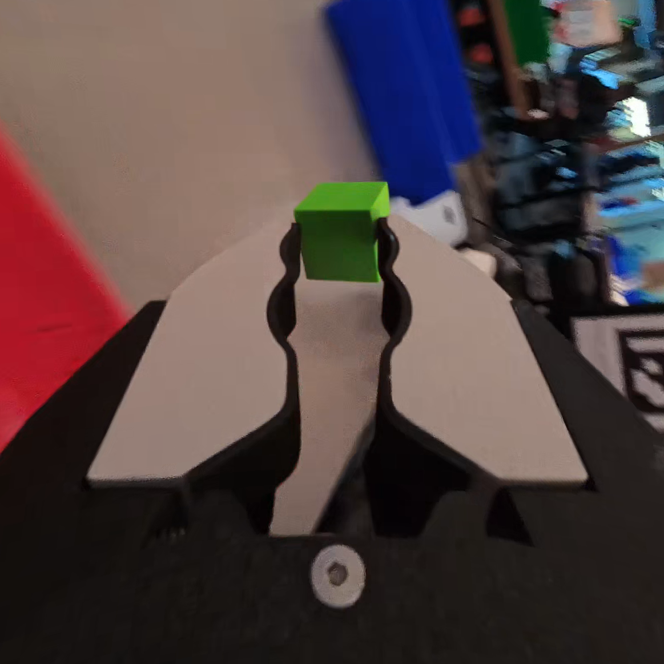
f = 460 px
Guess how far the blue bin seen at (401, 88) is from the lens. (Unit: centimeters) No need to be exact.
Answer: approx. 52 cm
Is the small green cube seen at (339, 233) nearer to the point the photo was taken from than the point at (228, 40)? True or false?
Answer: true
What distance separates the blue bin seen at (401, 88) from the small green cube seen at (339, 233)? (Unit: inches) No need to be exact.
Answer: approx. 19 in
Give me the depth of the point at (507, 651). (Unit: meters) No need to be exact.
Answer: approx. 0.05 m
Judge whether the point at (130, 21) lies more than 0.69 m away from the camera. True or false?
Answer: false
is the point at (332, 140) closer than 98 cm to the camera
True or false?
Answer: true
